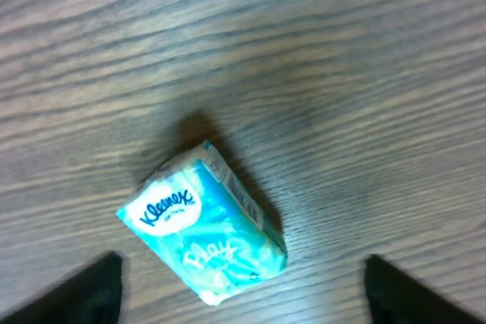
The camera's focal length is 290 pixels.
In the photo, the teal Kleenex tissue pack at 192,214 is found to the left of the gripper.
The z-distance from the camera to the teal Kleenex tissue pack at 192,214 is 5.1 inches.
